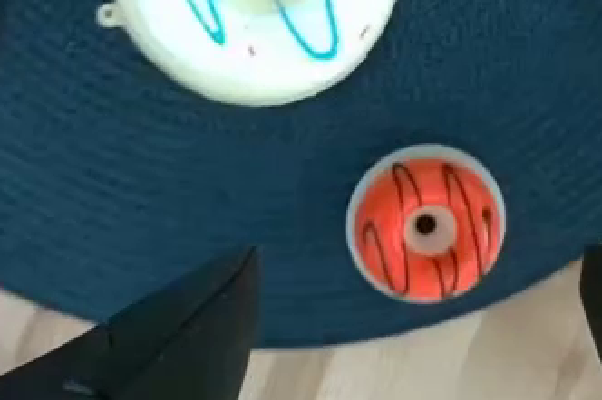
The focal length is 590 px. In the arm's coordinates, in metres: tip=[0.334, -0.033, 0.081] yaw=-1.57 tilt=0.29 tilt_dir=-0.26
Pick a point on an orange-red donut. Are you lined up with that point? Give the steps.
Orange-red donut: pixel (425, 225)
Where the gripper would land: (393, 220)
Error right in the image ≈ 0.010 m
Error up in the image ≈ -0.002 m
Image right, in the arm's axes = (cos(yaw), sin(yaw)) = (cos(-1.57), sin(-1.57)) = (0.001, -1.000)
Image up, in the arm's axes = (-sin(yaw), cos(yaw)) = (1.000, 0.001)
Move = error right × image right + error up × image up = 0.010 × (0.001, -1.000) + (-0.002) × (1.000, 0.001) = (-0.002, -0.010) m
New position = tip + move = (0.334, -0.033) + (-0.002, -0.010) = (0.332, -0.043) m
Distance to move = √((-0.002)² + (-0.010)²) = 0.010 m
Lined up (within 0.02 m)? 0.010 < 0.02, so yes
